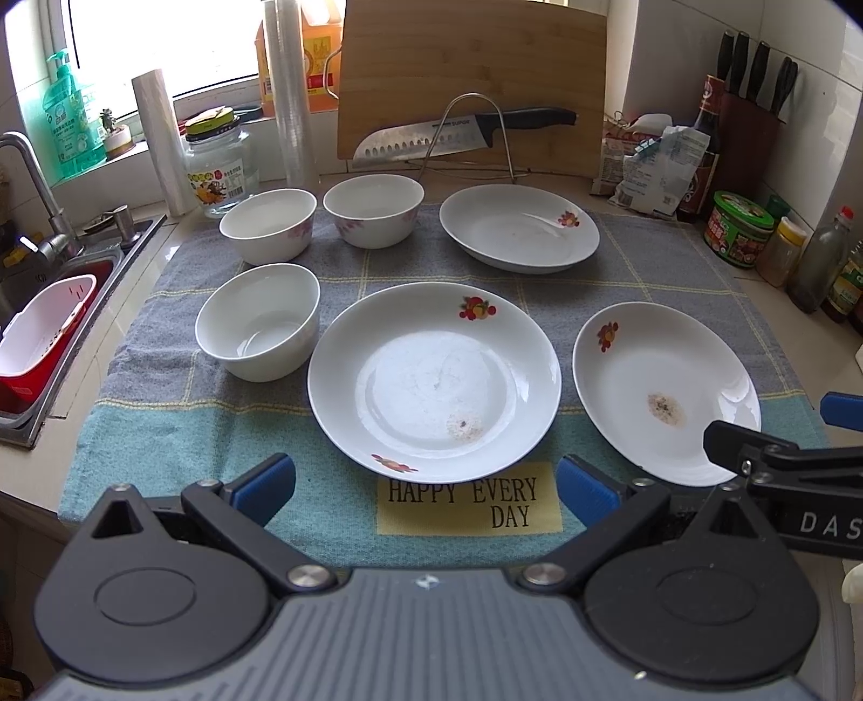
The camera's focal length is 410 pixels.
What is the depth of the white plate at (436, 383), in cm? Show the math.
Actual span ~ 18.2 cm
Edge pixels: (308, 382), (560, 382)
Apparent span = 560 - 308 = 252 px
Depth = focal length * actual span / apparent span = 410 * 18.2 / 252 = 29.6 cm
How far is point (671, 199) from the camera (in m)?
0.475
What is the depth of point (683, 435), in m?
0.280
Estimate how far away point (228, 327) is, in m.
0.323
